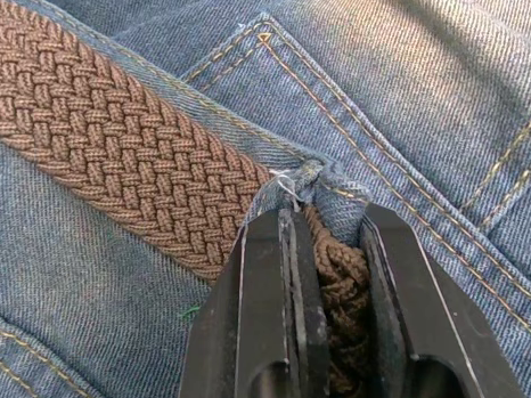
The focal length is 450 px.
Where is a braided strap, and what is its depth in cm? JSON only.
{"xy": [5, 64], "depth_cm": 11.1}
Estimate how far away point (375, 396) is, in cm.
6.9
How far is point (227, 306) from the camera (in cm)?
6.5
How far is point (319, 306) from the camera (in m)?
0.064
